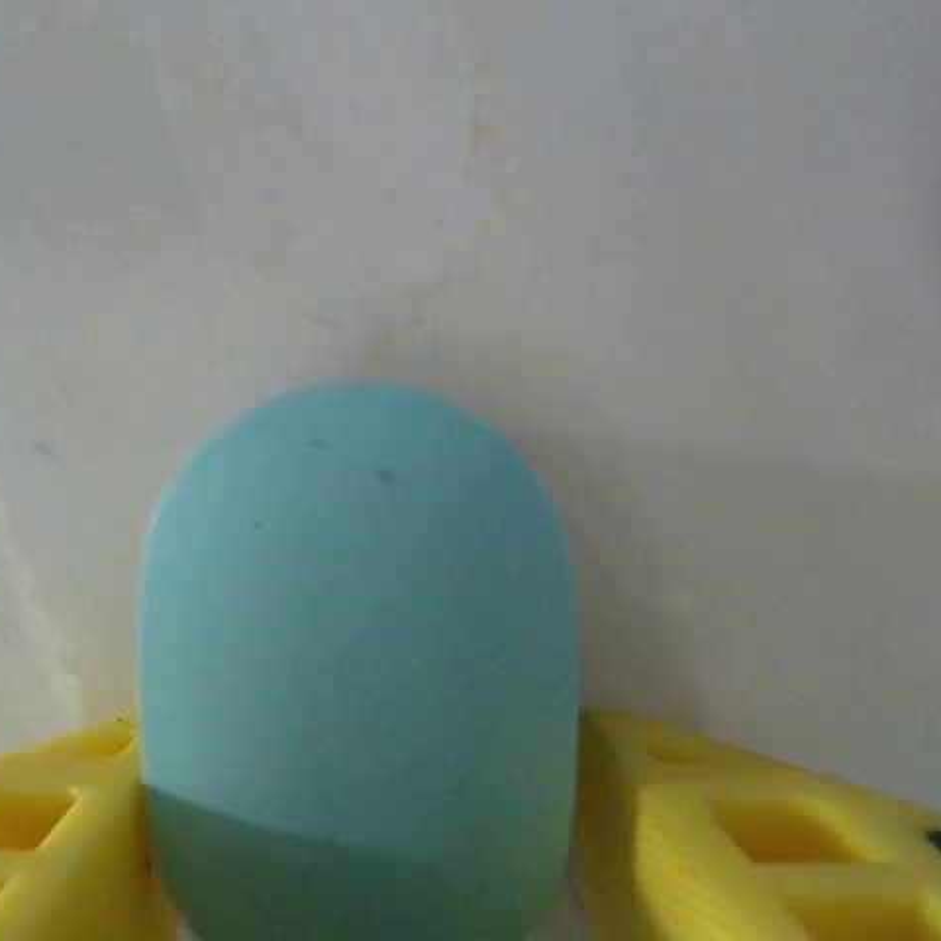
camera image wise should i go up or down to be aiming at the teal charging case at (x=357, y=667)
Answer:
Up.
